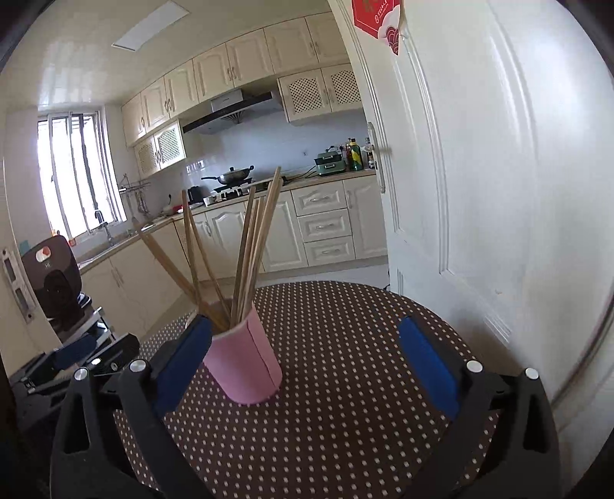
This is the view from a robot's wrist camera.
Q1. please estimate depth for the cup at (245, 364)
A1. 21.8 centimetres

Q2. How far off is the white door at (498, 192) from whoever took this picture?
A2. 23.9 centimetres

Q3. Check which of the spot at pixel (322, 323) and the spot at pixel (126, 228) is farther from the camera.
A3. the spot at pixel (126, 228)

Q4. Quick check: how far is the spot at pixel (474, 267) from the white door at (498, 192)?
A4. 15.2 centimetres

Q5. Does the spot at pixel (474, 267) lie farther from the camera than the spot at pixel (132, 118)?
A5. no

